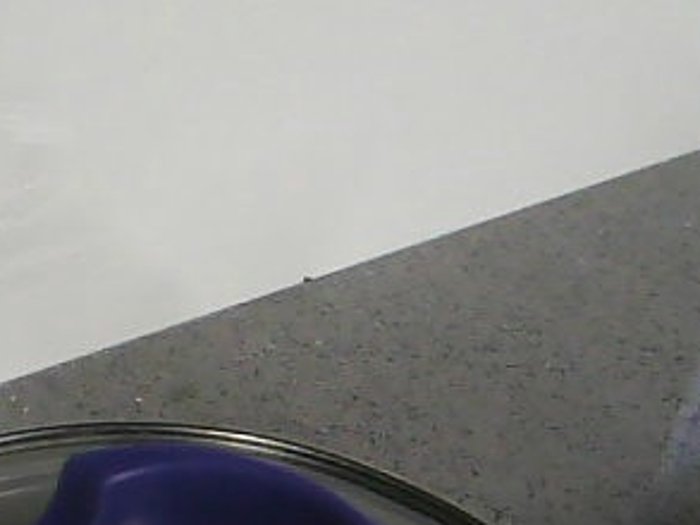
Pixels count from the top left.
deeper object, point (591, 63) vs point (287, 325)	point (591, 63)
3D dist point (259, 213) to point (287, 325)	5 cm
point (89, 270) camera depth	44 cm
measured depth of point (333, 340)	48 cm
point (259, 213) range from camera	48 cm
far object point (557, 320) vs point (144, 230)	point (557, 320)
